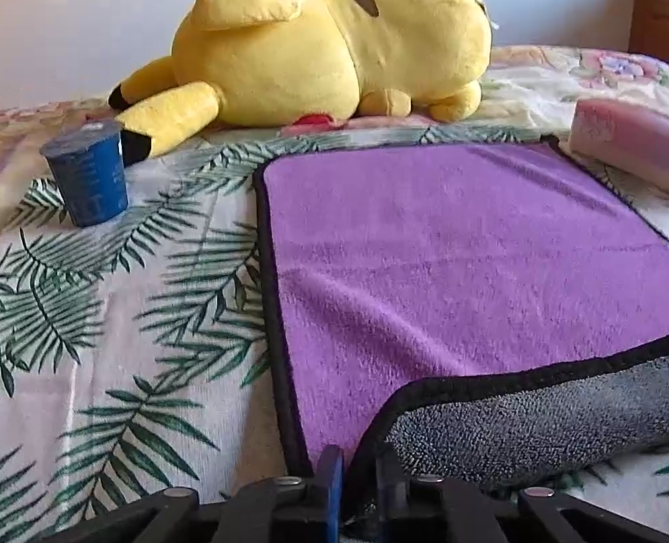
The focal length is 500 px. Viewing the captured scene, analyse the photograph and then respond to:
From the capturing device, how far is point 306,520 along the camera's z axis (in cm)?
8.7

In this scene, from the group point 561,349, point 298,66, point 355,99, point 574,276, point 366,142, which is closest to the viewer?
point 561,349

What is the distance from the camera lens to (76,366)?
0.225 m

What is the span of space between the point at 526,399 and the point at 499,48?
84.0 centimetres

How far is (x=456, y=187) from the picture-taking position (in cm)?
35.5

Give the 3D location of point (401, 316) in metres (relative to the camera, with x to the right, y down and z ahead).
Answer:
(0.032, 0.022, 0.241)

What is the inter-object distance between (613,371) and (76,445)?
0.223m

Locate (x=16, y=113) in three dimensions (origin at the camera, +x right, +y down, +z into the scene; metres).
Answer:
(-0.517, -0.276, 0.671)

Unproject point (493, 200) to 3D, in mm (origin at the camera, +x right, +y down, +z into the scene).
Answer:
(111, -52, 340)

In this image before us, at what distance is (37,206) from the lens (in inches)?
14.55

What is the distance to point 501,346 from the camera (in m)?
0.223

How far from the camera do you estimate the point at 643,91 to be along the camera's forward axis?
749 mm

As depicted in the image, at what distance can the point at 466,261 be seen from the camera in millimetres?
279

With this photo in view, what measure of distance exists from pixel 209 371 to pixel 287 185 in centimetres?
18.7

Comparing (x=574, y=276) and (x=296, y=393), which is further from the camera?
(x=574, y=276)

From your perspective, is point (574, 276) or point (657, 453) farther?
point (574, 276)

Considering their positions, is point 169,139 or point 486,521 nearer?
point 486,521

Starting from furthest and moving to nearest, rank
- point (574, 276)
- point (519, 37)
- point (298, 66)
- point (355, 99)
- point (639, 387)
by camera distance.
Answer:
point (519, 37) → point (355, 99) → point (298, 66) → point (574, 276) → point (639, 387)

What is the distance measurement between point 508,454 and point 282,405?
90mm

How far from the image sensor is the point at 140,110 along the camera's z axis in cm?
44.6

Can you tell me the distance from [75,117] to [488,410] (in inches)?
27.80

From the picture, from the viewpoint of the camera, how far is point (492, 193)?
1.142 ft

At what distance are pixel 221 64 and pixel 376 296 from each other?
0.354 metres
